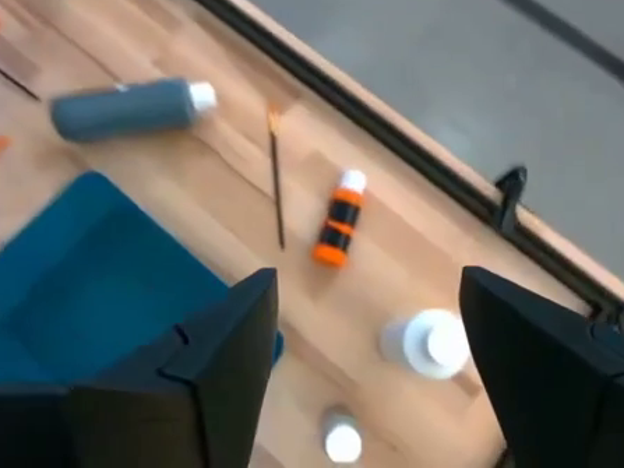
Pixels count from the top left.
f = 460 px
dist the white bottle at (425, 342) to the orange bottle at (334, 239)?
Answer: I get 16.9 cm.
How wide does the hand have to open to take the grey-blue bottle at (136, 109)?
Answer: It measures about 5.2 cm.
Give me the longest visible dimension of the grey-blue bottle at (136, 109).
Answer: It's 16.7 cm long.
